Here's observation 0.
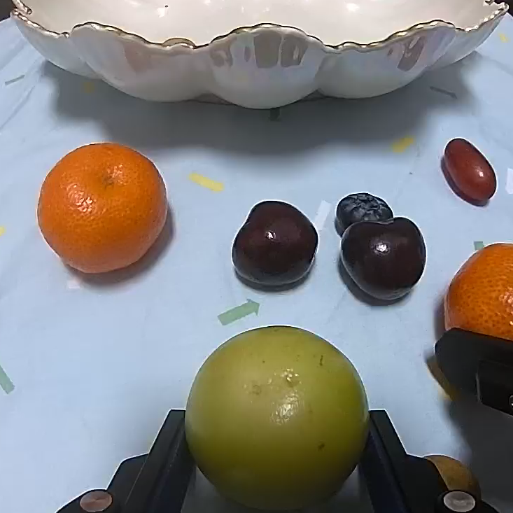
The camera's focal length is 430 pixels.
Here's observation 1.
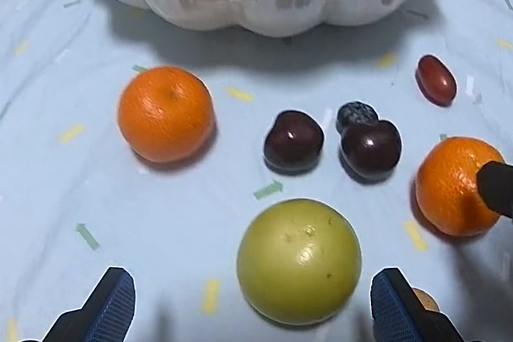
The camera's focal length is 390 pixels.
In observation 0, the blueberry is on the right.
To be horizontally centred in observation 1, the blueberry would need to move left.
